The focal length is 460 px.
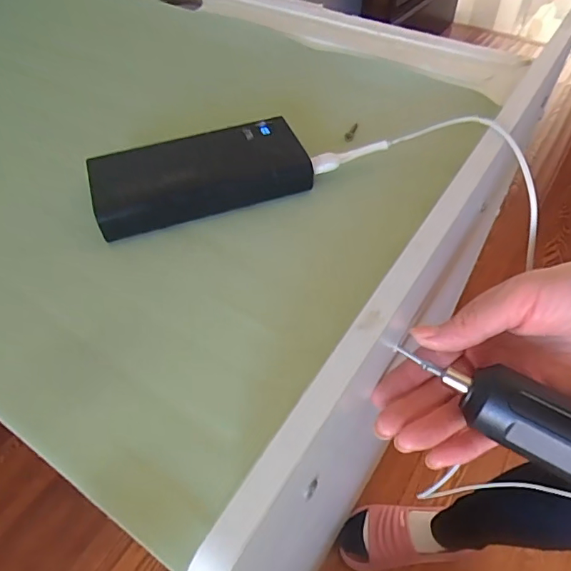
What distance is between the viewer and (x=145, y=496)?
0.646ft

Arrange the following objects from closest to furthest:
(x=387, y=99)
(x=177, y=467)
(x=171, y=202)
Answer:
(x=177, y=467) < (x=171, y=202) < (x=387, y=99)

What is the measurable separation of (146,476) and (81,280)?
136 millimetres

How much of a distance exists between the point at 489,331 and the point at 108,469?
0.196m

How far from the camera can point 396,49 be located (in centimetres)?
45.6

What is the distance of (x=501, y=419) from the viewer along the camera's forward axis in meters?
0.217

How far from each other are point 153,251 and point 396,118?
0.243 m

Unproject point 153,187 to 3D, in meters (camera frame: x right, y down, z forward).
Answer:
(-0.082, -0.061, 0.291)

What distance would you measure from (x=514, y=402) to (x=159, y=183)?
0.233m

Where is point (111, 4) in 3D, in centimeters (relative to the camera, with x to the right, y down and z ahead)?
(-19.5, -31.6, 52.2)

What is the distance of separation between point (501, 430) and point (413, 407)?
4.2cm

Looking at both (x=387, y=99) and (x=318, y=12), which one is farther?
(x=318, y=12)

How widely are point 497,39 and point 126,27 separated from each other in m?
2.025

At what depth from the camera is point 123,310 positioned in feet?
0.880

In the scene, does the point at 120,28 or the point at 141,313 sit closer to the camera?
the point at 141,313

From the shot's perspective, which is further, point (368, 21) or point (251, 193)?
point (368, 21)

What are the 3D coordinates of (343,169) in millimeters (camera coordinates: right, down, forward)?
(41, -82, 327)

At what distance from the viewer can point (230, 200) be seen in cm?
30.6

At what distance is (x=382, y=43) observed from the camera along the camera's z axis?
46.7cm

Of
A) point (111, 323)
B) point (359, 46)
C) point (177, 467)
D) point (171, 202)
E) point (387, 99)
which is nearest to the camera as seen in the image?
point (177, 467)

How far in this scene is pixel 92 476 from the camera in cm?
20.6

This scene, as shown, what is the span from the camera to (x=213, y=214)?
307 mm

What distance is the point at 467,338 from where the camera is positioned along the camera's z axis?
0.241 metres
